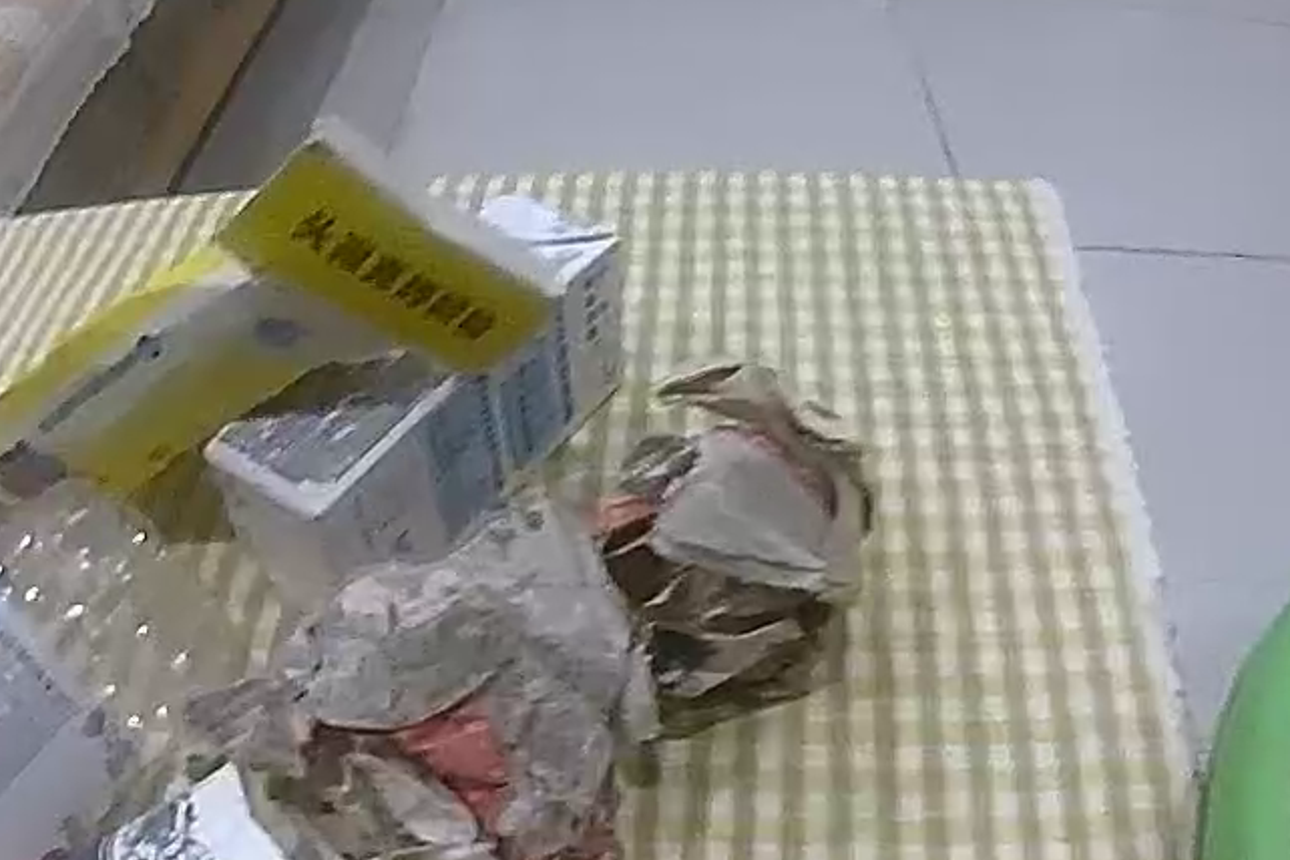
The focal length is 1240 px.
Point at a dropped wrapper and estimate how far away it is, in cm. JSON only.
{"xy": [734, 533], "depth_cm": 22.1}
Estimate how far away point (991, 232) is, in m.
0.373
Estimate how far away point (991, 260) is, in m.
0.365
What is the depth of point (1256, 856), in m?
0.202
